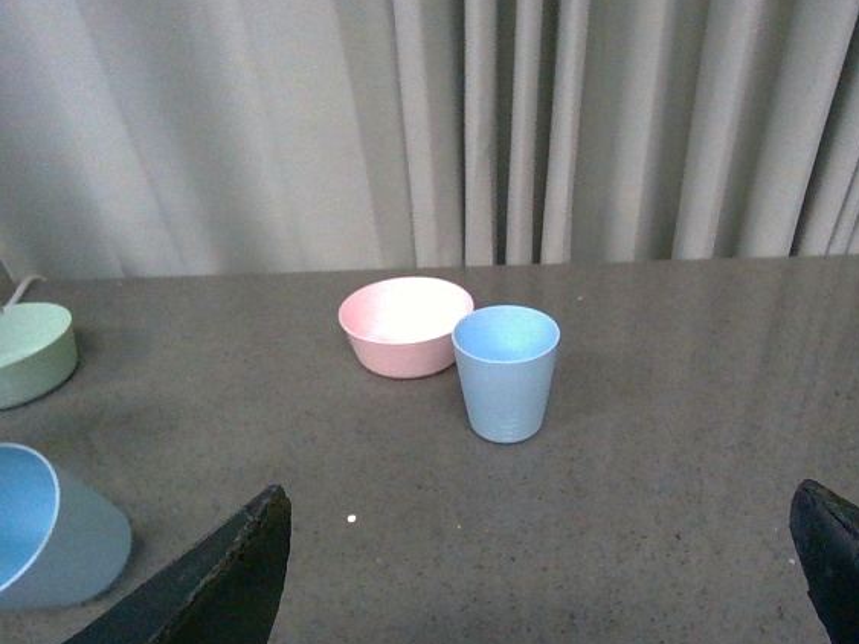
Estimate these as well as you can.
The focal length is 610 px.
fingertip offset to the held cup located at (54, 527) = 22.4cm left / 15.0cm down / 14.2cm forward
